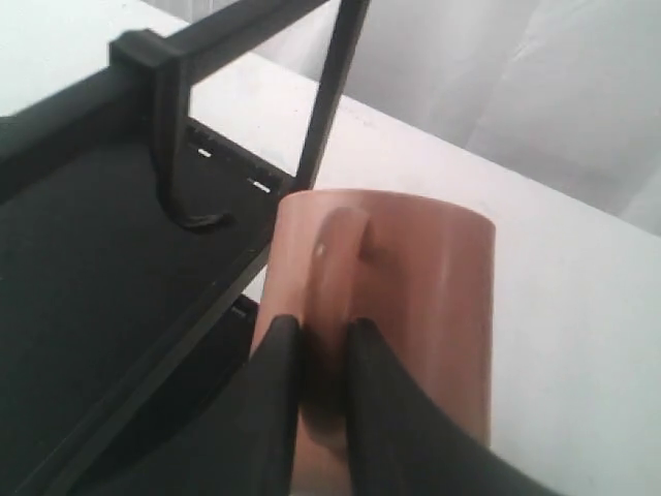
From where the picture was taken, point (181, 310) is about 0.264 m away.
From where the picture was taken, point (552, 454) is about 0.433 m away.
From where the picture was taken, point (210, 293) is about 0.272 m away.
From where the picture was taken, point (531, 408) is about 0.458 m away.
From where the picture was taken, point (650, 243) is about 0.638 m away.
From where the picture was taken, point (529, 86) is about 0.699 m away.
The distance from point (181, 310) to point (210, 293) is 0.017 m.
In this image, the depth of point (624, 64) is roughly 0.631 m.
